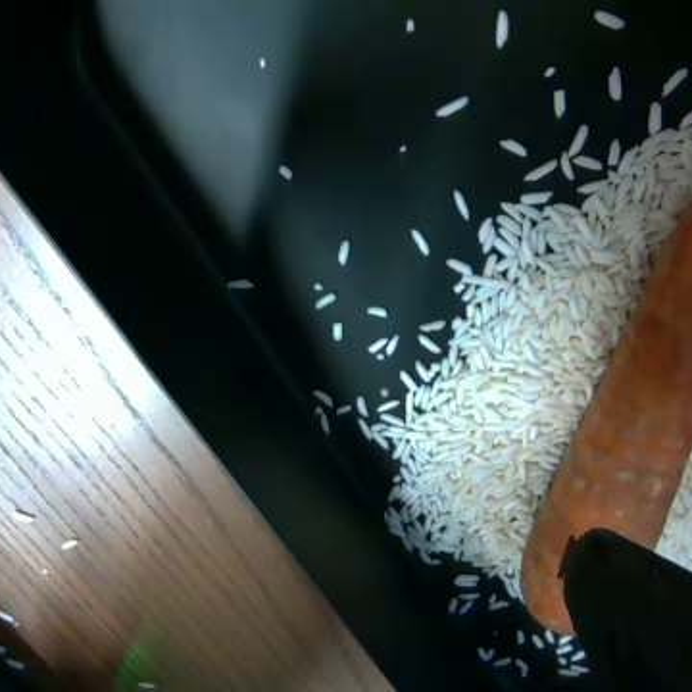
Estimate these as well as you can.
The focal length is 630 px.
Would a 4 centimeters advance of the TCP along its approach vector fall short of the black tray at column 135, row 123? True or false?
true

To aim at the black tray at column 135, row 123, where should the TCP go, across and up or down in centimeters?
Correction is 3 centimeters left and 6 centimeters up.

Are you pointing at the carrot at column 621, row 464 closely enough that the miss is under 4 centimeters? True or false?
false

How far does the arm still need to advance before the fingertips are even with the carrot in centimeters?
5 centimeters from the fingertips.

